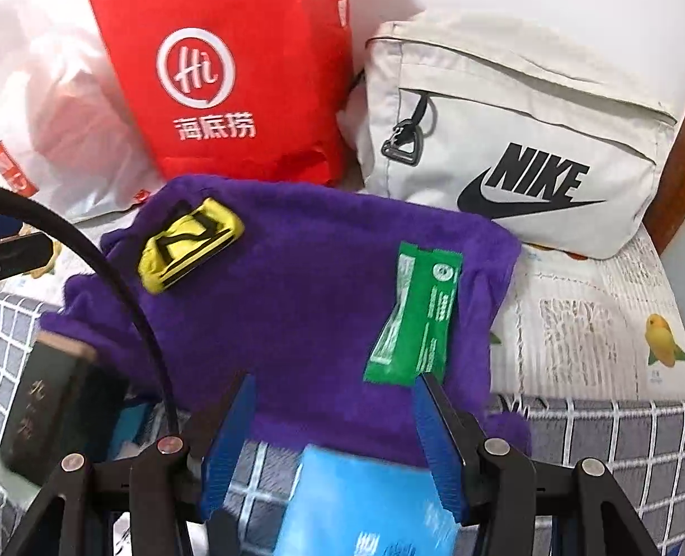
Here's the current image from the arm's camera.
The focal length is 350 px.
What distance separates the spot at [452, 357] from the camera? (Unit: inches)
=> approx. 9.0 in
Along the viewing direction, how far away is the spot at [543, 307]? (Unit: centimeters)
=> approx. 26.4 cm
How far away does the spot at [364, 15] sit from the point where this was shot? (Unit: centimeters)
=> approx. 30.7 cm
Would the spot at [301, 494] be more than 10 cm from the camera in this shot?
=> yes
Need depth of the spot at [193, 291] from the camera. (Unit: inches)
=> approx. 11.2 in
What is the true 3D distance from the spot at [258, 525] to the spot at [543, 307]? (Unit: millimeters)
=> approx. 280 mm
